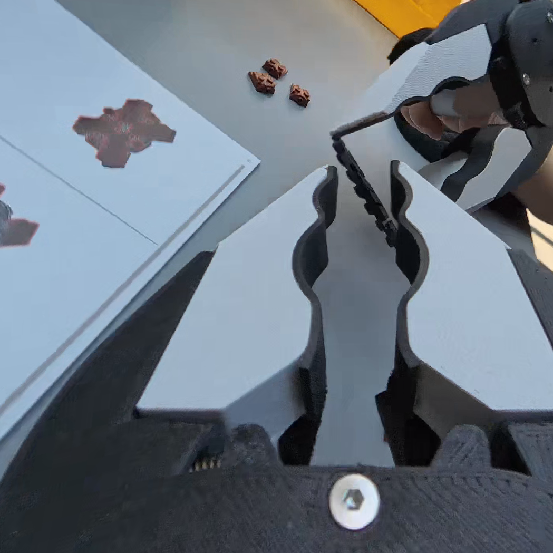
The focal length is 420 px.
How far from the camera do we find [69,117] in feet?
0.755

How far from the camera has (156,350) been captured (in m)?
0.082

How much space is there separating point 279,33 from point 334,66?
0.062 metres

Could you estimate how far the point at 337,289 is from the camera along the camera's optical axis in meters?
0.257

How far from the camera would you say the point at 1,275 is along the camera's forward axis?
7.32 inches

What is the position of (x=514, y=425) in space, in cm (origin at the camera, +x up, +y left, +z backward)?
(-2.1, -3.5, -6.0)

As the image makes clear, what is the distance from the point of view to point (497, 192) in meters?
0.211

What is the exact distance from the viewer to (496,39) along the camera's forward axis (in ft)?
0.616

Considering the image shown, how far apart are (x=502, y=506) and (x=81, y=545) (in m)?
0.047

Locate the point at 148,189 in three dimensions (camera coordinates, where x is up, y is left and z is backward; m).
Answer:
(0.047, 0.061, -0.232)

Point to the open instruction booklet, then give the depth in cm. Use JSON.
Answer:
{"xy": [25, 138], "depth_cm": 21.5}

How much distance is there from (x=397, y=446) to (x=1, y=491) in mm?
190

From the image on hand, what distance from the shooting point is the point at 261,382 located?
0.240 feet

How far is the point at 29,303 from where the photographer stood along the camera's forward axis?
18.5 cm

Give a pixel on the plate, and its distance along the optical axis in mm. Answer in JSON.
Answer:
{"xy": [362, 187], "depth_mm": 175}
